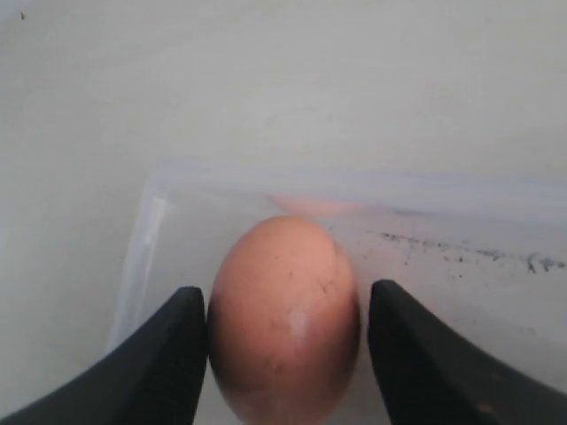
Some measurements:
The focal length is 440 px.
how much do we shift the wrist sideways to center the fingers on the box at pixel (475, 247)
Right: 5.2 cm

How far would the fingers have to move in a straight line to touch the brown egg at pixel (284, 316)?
1.9 cm

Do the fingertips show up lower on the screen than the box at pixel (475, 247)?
Yes

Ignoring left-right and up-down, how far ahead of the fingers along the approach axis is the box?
0.8 cm

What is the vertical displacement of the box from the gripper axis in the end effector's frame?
Up: 1.7 cm

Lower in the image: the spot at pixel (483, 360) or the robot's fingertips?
The spot at pixel (483, 360)

